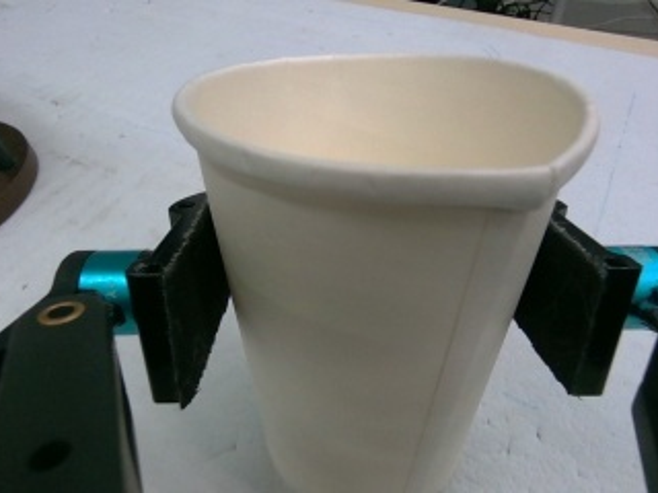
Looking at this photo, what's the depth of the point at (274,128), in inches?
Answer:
3.9 inches
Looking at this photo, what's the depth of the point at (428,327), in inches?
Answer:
2.7 inches
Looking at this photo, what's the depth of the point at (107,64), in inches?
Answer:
11.9 inches
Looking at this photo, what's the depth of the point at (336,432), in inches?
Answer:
3.4 inches
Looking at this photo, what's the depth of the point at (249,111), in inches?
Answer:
3.7 inches
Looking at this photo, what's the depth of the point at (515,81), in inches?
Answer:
3.6 inches
